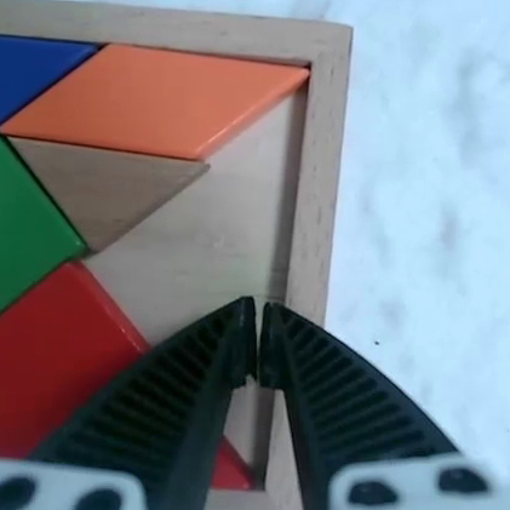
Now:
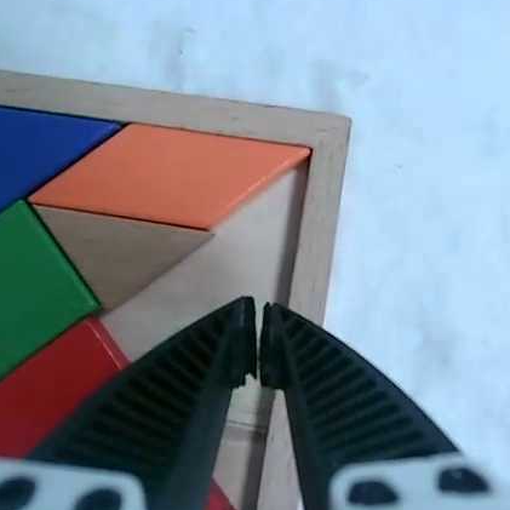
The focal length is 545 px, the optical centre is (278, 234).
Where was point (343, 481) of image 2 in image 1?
on the gripper
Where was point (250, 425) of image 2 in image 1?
hidden
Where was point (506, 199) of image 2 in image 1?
out of view
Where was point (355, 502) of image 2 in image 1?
on the gripper
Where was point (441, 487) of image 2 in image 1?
on the gripper
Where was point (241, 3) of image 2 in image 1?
out of view
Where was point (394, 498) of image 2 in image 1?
on the gripper
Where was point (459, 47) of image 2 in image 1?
out of view
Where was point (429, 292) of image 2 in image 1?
out of view
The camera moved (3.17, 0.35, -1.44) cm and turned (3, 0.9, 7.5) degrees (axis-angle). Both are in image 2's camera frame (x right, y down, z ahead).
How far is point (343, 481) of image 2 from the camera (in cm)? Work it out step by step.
In image 1: it moves with the camera, so can't triangulate
Depth by eye ≈ 7.5 cm
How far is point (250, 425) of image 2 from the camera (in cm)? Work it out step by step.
In image 1: hidden, so can't triangulate
Depth by eye ≈ 13.8 cm
